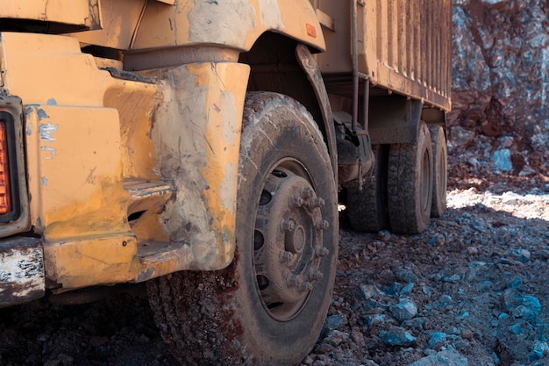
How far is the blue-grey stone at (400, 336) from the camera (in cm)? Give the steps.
Edges: (379, 336), (415, 338)
Actual span ≈ 16.9 cm
Span in pixels = √((415 − 379)² + (338 − 336)²) = 36 px
Focal length ≈ 580 px
Depth = focal length × actual span ÷ span in pixels = 580 × 16.9 ÷ 36 = 272.3 cm
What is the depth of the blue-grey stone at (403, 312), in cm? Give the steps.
Edges: (394, 317), (415, 302)
Actual span ≈ 13.1 cm
Span in pixels = √((415 − 394)² + (317 − 302)²) = 26 px
Depth = focal length × actual span ÷ span in pixels = 580 × 13.1 ÷ 26 = 292.2 cm
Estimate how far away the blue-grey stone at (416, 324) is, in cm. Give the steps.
Edges: (403, 322), (426, 324)
Actual span ≈ 11.6 cm
Span in pixels = √((426 − 403)² + (324 − 322)²) = 23 px
Depth = focal length × actual span ÷ span in pixels = 580 × 11.6 ÷ 23 = 292.5 cm
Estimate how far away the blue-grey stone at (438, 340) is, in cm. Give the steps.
Edges: (428, 340), (445, 340)
Actual span ≈ 8.0 cm
Span in pixels = 445 − 428 = 17 px
Depth = focal length × actual span ÷ span in pixels = 580 × 8.0 ÷ 17 = 272.9 cm
